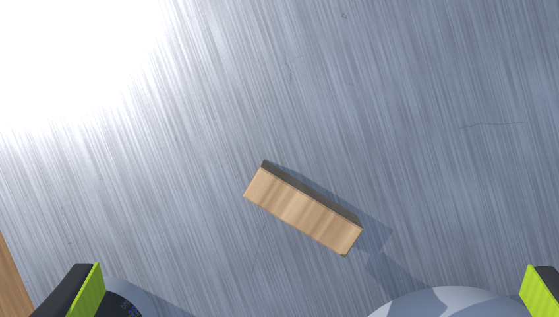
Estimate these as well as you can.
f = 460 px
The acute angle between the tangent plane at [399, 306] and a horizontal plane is 87 deg.
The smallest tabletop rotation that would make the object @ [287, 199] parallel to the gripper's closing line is 31 deg.
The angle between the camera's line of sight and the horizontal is 81 deg.
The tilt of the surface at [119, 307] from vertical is 0 deg.
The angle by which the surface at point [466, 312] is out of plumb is 3 deg.
